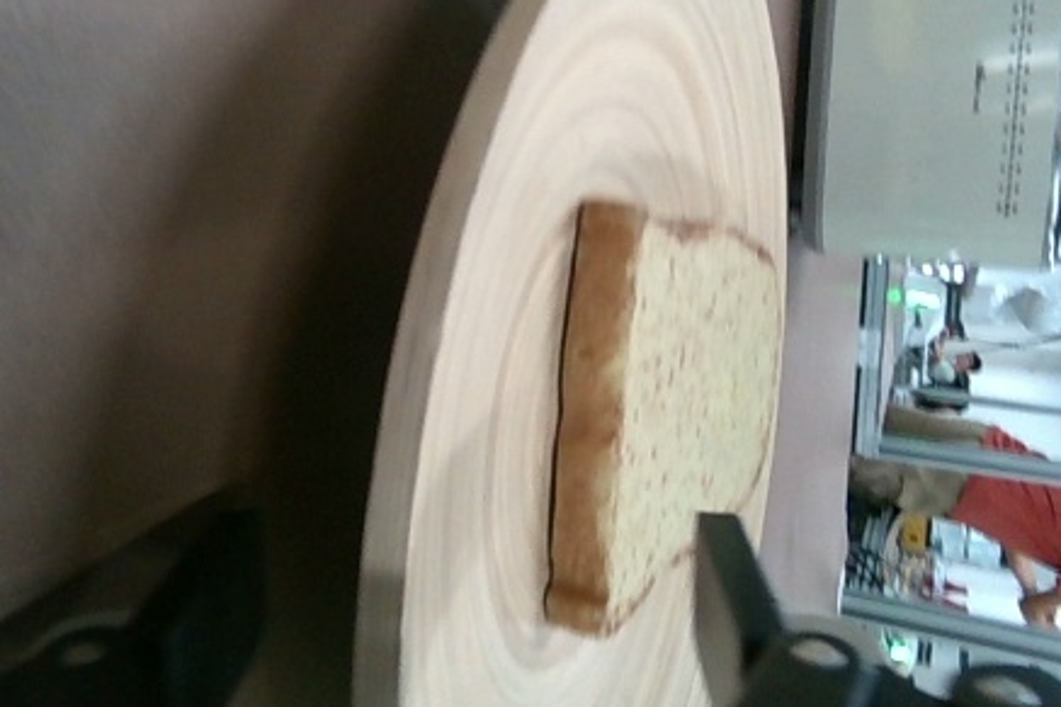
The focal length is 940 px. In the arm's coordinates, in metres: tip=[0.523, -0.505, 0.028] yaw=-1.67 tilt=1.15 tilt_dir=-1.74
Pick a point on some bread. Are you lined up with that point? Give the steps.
Bread: at (668, 363)
Where the gripper would land if lowered vertically: (315, 548)
Error right in the picture ≈ 0.134 m
Error up in the picture ≈ 0.002 m
Picture right, in the arm's axes = (cos(yaw), sin(yaw)) = (cos(-1.67), sin(-1.67)) = (-0.099, -0.995)
Picture up, in the arm's axes = (-sin(yaw), cos(yaw)) = (0.995, -0.099)
Move = error right × picture right + error up × picture up = 0.134 × (-0.099, -0.995) + 0.002 × (0.995, -0.099) = (-0.011, -0.134) m
Goal = tip + move = (0.523, -0.505) + (-0.011, -0.134) = (0.512, -0.639) m
Length of the move = √((-0.011)² + (-0.134)²) = 0.134 m
Lined up (within 0.02 m)? 0.134 ≥ 0.02, so no
